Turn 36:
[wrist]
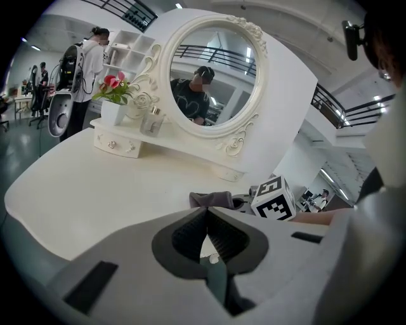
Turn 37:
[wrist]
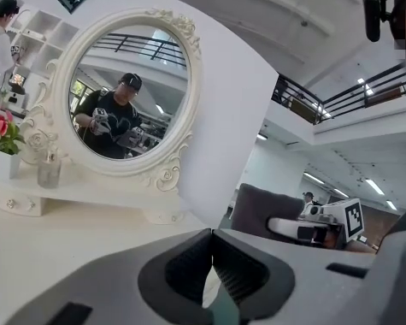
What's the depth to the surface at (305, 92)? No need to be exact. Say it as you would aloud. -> Two hundred seventy-five centimetres.
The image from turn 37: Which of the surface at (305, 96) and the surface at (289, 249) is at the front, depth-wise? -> The surface at (289, 249).
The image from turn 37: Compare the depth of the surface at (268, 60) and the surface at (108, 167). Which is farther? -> The surface at (268, 60).
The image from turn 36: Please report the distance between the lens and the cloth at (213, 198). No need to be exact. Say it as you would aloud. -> Twenty-three centimetres.
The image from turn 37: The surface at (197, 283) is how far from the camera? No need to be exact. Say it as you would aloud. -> Eight centimetres.
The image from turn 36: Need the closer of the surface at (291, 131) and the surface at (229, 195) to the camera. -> The surface at (229, 195).
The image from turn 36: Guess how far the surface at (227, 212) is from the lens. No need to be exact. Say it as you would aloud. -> Nine centimetres.
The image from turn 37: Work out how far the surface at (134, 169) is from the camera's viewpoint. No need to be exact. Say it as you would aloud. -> Forty-seven centimetres.
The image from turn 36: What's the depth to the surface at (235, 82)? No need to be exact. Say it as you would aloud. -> Two hundred forty-two centimetres.
